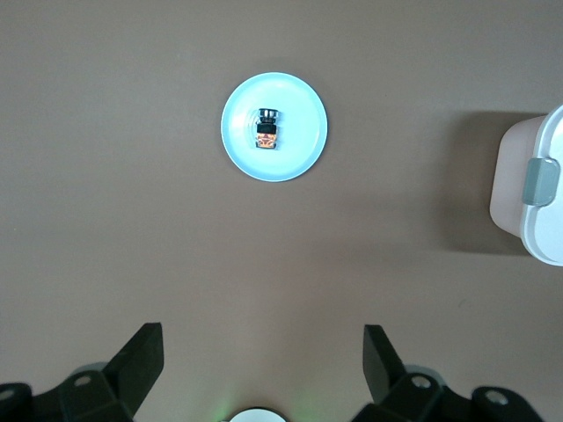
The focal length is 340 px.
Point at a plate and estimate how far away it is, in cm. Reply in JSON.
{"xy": [303, 133], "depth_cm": 60.6}
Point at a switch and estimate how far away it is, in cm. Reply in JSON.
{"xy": [266, 133], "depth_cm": 58.0}
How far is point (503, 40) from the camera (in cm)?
57.4
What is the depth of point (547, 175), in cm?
45.9
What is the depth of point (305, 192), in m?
0.631
